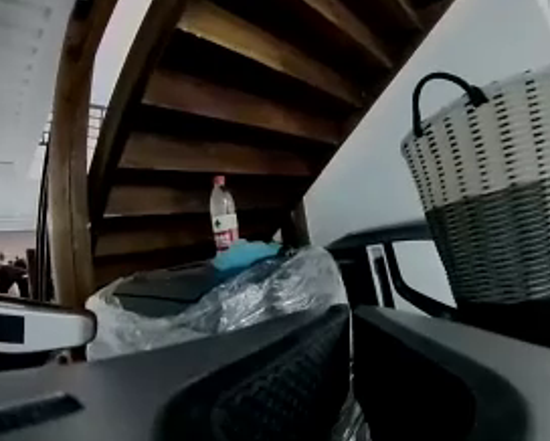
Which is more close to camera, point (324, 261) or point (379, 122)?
Point (324, 261)
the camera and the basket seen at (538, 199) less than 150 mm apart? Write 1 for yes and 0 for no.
0
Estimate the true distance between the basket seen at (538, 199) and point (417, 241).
About 870 mm
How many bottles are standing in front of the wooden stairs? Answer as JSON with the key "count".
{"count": 1}
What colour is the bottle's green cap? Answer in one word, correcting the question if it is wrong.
Red
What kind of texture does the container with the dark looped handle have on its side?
It has a woven texture.
